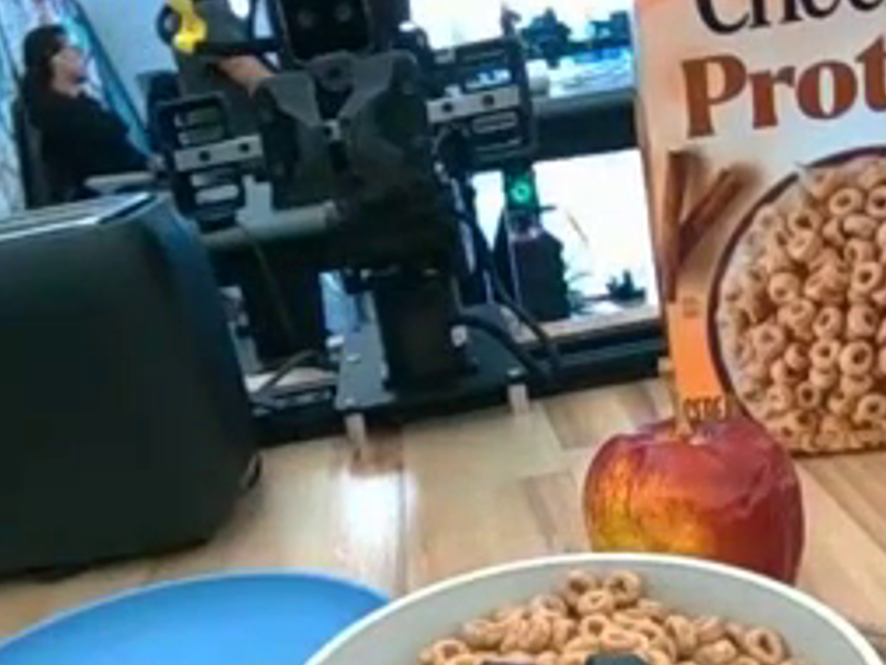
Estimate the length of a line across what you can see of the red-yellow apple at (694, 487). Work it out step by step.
True span: about 7.0 cm
Edge pixels: (591, 471), (798, 504)
Span in the image = sqrt((798 - 591)^2 + (504 - 471)^2) = 210 px
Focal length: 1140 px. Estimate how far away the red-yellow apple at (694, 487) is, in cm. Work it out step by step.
Distance = focal length * true span / span in the image = 1140 * 7.0 / 210 = 38.0 cm
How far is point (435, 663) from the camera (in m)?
0.318
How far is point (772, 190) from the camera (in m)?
0.558
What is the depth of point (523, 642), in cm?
31.3
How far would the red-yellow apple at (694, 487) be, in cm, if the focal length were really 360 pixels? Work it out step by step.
Distance = focal length * true span / span in the image = 360 * 7.0 / 210 = 12.0 cm
